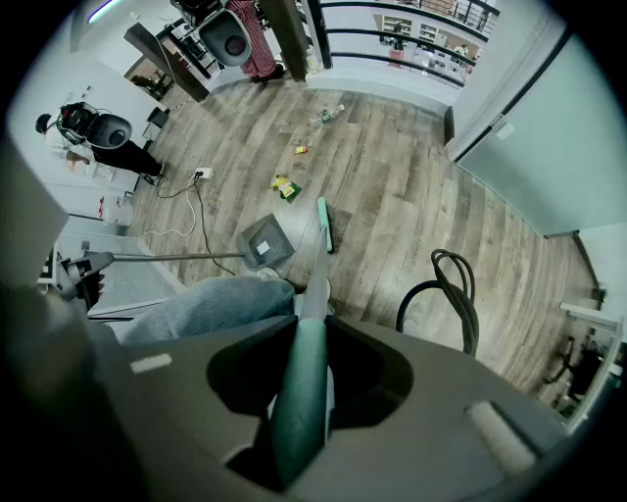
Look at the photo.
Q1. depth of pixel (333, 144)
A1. 0.716 metres

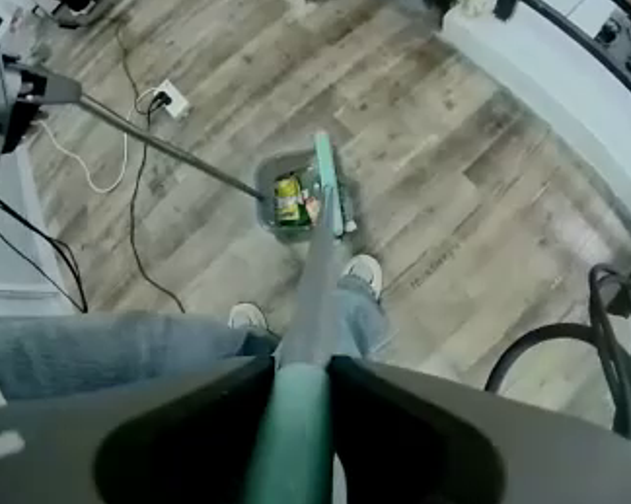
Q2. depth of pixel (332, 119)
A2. 0.851 metres

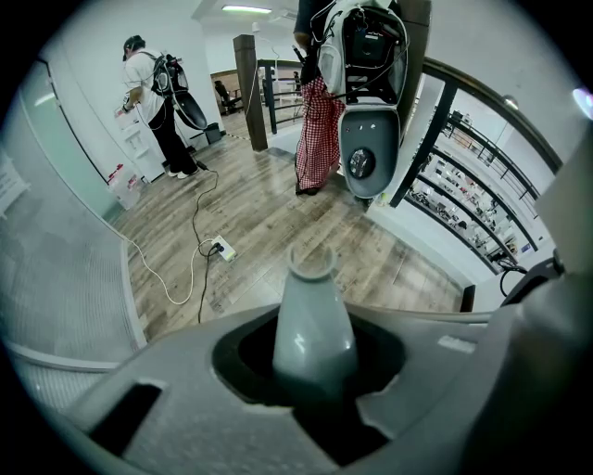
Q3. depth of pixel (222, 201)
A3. 1.072 metres

